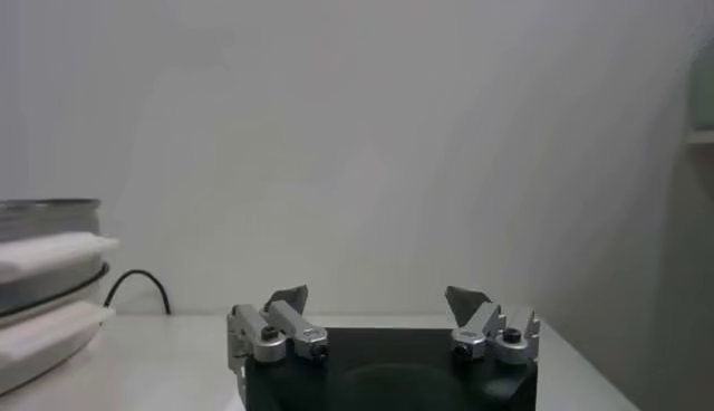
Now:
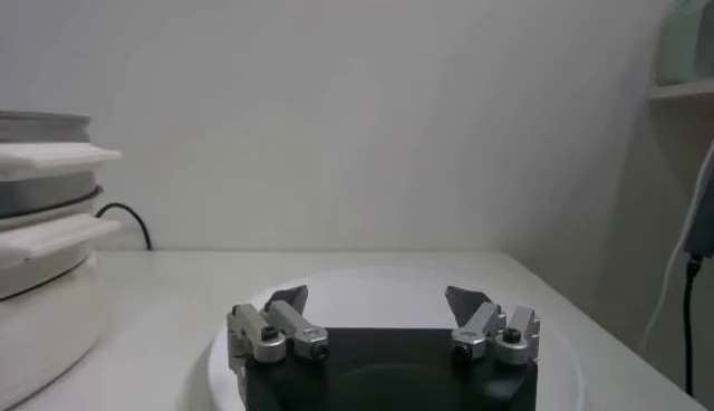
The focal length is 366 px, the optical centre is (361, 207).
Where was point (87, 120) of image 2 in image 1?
[97, 202]
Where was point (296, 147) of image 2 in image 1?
[309, 209]
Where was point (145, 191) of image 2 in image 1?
[164, 255]
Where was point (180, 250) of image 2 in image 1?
[196, 314]
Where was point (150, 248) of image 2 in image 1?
[168, 311]
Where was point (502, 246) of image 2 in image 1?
[532, 306]
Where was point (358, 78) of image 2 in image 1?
[369, 138]
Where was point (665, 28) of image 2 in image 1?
[696, 70]
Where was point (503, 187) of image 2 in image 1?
[529, 243]
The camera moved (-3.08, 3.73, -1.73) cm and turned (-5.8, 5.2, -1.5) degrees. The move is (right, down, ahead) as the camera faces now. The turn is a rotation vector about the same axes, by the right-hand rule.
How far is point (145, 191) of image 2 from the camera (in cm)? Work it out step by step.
Match in image 1: (164, 255)
Lens distortion: small
Corrected for the turn = (164, 255) rotated by (5.8, -5.2, 1.5) degrees = (120, 213)
Disparity in x = 120 - 145 = -25 px
Pixels from centre = 120 - 361 = -241 px
Depth = (focal length × move right - pixels from centre × move ahead) / disparity = (366 × (-3.08) - (-241) × (-1.73)) / (-25) = (-1127.28 - 416.93) / (-25) = -1544.21 / (-25) = 61.8 cm
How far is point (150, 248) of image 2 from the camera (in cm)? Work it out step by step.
Match in image 1: (168, 311)
Lens distortion: small
Corrected for the turn = (168, 311) rotated by (5.8, -5.2, 1.5) degrees = (126, 271)
Disparity in x = 126 - 150 = -24 px
Pixels from centre = 126 - 361 = -235 px
Depth = (focal length × move right - pixels from centre × move ahead) / disparity = (366 × (-3.08) - (-235) × (-1.73)) / (-24) = (-1127.28 - 406.55) / (-24) = -1533.83 / (-24) = 63.9 cm
